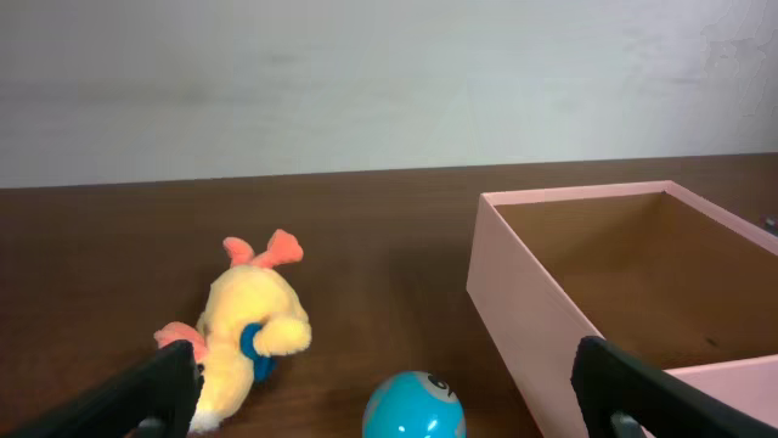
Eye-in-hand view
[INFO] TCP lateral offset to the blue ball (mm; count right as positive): 13
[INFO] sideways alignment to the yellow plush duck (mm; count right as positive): -94
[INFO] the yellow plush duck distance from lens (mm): 267
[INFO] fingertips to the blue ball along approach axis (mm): 72
